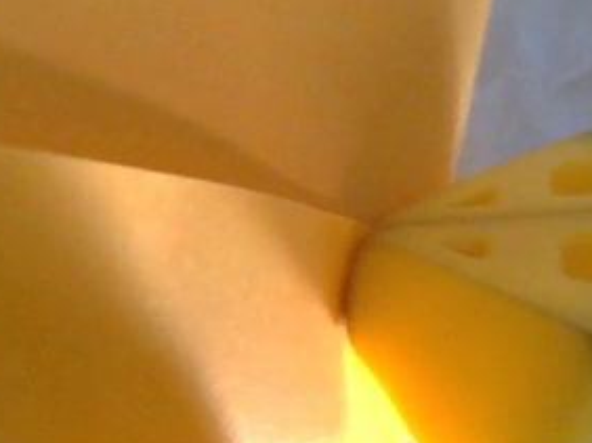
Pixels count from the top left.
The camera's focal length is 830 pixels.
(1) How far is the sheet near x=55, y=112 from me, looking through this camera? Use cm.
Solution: 7.0 cm
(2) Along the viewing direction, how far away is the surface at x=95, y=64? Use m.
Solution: 0.072 m
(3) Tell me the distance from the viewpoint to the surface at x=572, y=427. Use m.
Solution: 0.073 m
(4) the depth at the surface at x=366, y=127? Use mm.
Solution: 101 mm
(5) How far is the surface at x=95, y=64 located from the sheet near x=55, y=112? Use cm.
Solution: 0.6 cm
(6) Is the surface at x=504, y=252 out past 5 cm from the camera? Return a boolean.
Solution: True
